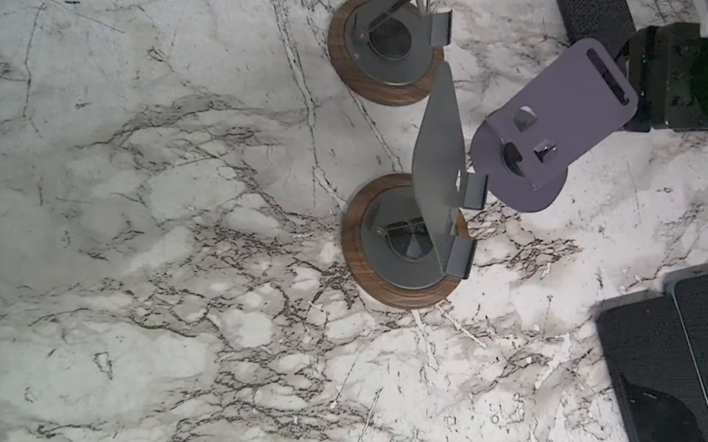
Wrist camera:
the point at (439, 399) z distance from camera (cm)	31.0
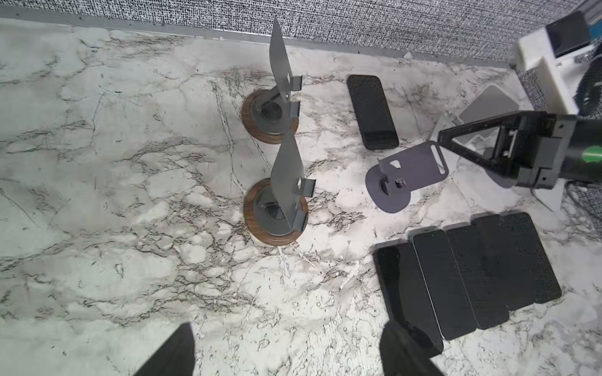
the point at (109, 345) z distance from camera (cm)	25.8
